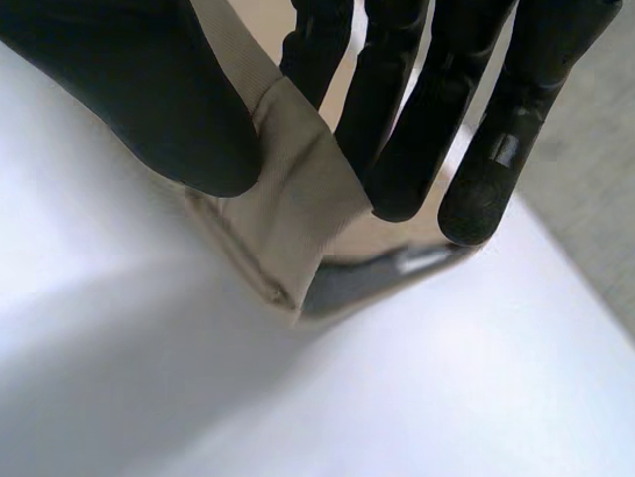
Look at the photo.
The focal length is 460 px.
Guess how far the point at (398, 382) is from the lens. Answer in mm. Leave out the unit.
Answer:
295
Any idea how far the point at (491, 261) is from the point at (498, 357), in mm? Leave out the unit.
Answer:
122
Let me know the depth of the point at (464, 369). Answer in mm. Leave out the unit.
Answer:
340
